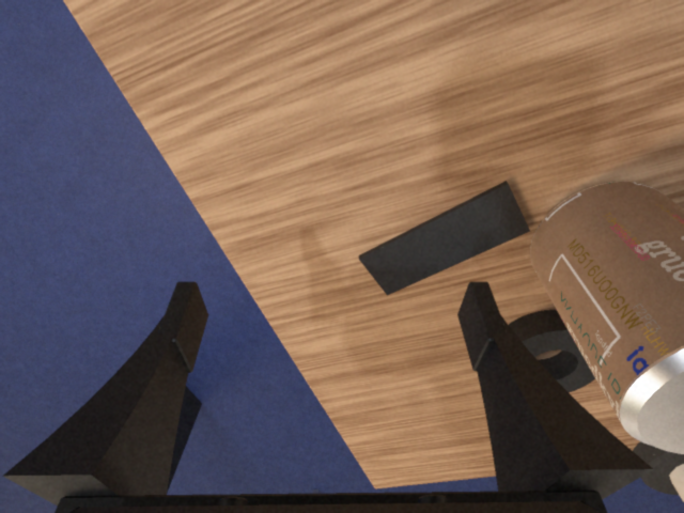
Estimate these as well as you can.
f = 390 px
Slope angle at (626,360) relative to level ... 90 degrees
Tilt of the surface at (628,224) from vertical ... 0 degrees
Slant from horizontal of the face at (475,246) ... 0 degrees
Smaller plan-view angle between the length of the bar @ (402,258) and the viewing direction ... 51 degrees
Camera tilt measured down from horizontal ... 54 degrees
